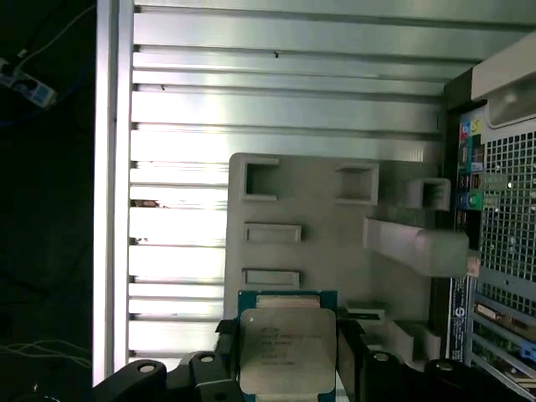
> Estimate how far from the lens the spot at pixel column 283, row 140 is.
Around 343 mm
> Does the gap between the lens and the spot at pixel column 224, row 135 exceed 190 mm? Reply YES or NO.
YES
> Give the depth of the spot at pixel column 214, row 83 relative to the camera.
Around 339 mm
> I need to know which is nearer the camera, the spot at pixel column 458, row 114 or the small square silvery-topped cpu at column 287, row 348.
The small square silvery-topped cpu at column 287, row 348
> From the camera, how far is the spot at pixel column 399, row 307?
Around 347 mm
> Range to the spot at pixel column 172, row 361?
Around 349 mm
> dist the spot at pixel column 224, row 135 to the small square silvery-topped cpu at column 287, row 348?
Around 246 mm
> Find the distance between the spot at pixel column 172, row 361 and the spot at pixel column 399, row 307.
Around 247 mm
